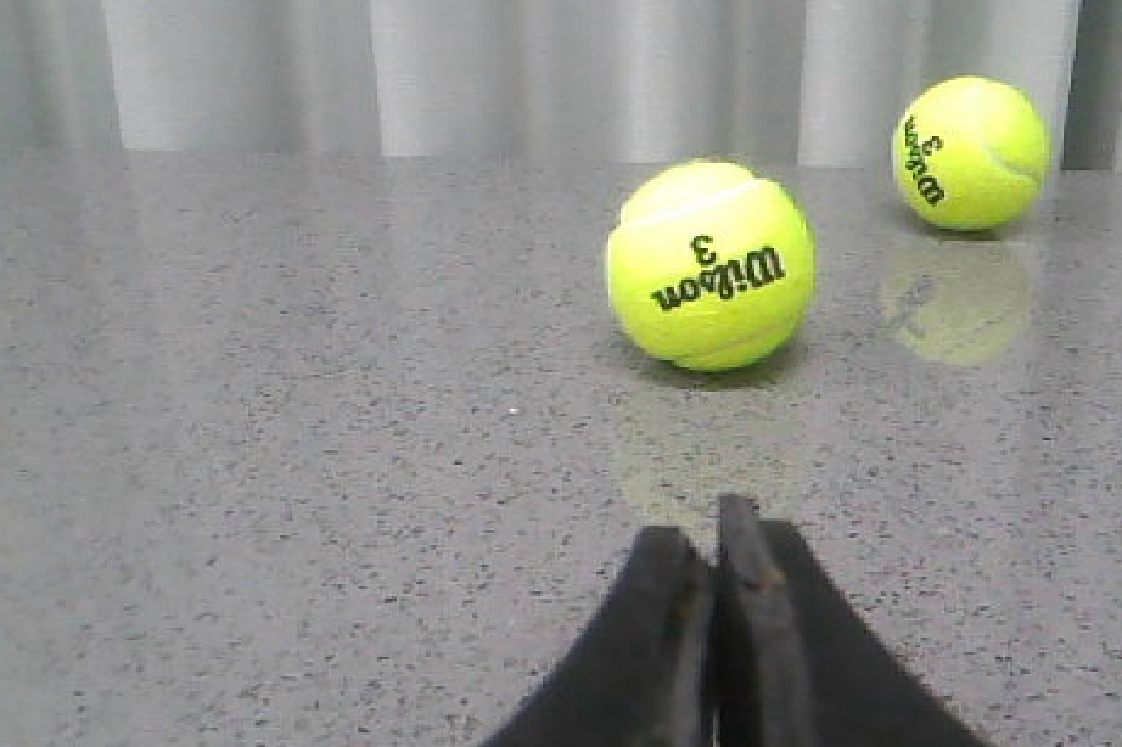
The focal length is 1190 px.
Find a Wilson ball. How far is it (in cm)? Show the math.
Pixel: (709, 266)
Opposite edges: (711, 161), (711, 371)
Size in the image = 371 - 161 = 210 px
Actual size ≈ 6.9 cm
Distance = focal length * actual size / size in the image = 1190 * 6.9 / 210 = 39.1 cm
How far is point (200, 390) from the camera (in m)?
0.391
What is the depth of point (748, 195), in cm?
38.1
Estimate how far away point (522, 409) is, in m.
0.377
